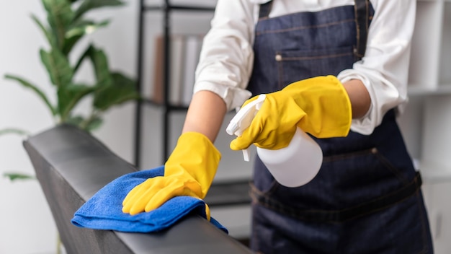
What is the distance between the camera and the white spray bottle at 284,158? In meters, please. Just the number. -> 1.76
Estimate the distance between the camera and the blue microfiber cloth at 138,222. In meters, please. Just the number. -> 1.49
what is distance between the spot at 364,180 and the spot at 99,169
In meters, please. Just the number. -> 0.71
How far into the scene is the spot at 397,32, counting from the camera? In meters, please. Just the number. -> 2.08
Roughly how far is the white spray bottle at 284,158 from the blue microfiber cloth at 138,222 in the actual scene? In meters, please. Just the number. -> 0.38
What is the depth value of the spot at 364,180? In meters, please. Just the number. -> 2.25
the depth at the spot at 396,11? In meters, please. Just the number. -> 2.08
